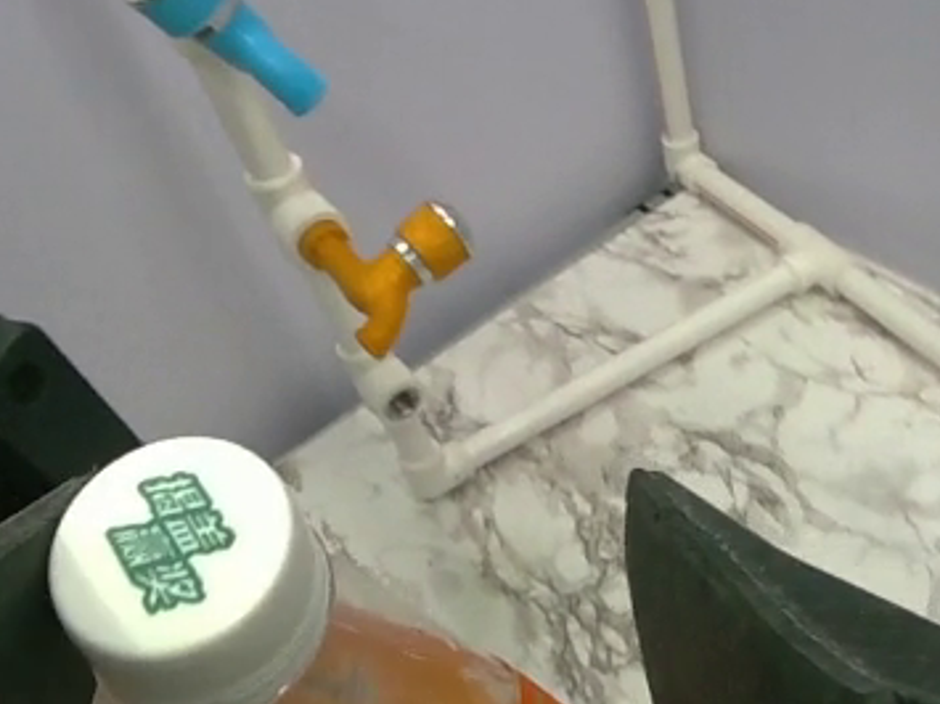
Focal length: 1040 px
(1) If the robot exchanged the positions of the orange valve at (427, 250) and the white cap at (191, 567), would the orange valve appear on the right or left of the white cap at (191, 567)?
Solution: Left
(2) Suppose a pointer is wrongly resting on the white cap at (191, 567) instead of the orange valve. To fix it, should it slide left or right in the picture?
Solution: Right
(3) Viewing this photo on a small screen that starts at the top and scrolls down, which of the orange valve or the white cap at (191, 567) comes into view first?
Solution: The orange valve
